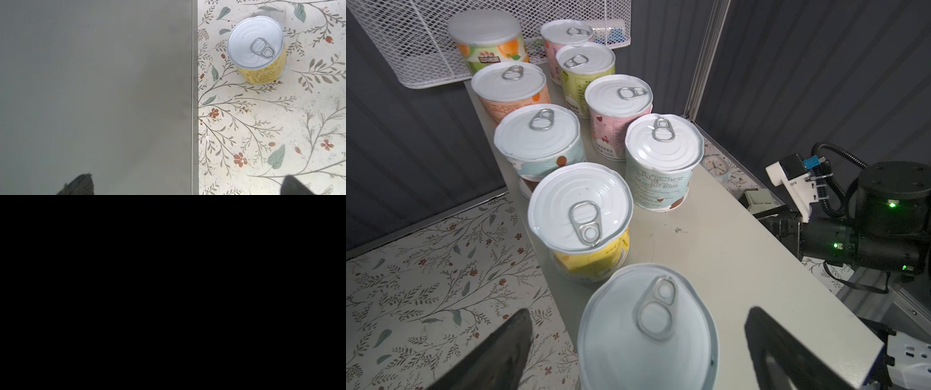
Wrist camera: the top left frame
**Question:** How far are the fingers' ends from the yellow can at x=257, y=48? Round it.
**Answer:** 21 cm

